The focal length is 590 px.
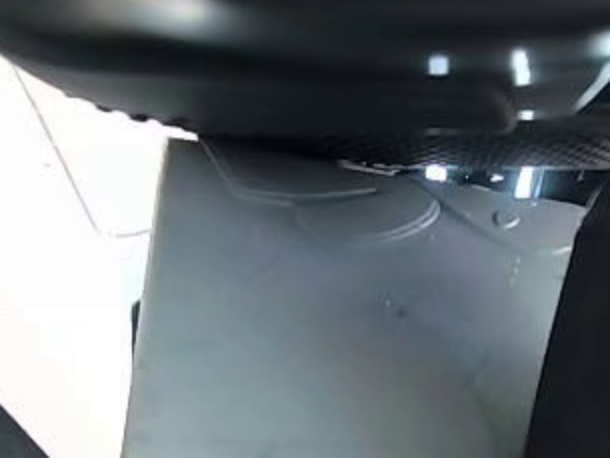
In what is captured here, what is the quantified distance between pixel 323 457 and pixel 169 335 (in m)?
0.023

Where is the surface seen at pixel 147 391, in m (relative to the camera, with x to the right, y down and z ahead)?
(-0.018, 0.019, 0.071)

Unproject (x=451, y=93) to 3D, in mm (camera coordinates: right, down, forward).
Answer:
(14, -13, 56)

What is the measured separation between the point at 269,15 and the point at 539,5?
2.2 centimetres

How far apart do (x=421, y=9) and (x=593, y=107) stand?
0.019 m

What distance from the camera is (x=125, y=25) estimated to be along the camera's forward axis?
0.058 metres

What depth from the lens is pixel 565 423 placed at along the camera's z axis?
0.056m

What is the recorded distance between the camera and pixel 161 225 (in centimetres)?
7.8

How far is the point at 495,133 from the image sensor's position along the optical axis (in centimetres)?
6.1

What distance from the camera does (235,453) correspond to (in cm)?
7.0

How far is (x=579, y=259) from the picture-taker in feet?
0.193

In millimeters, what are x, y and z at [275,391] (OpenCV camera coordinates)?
(-4, 19, 72)

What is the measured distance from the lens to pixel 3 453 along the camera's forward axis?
1.469 ft

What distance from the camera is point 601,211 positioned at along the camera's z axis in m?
0.057

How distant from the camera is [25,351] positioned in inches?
14.69
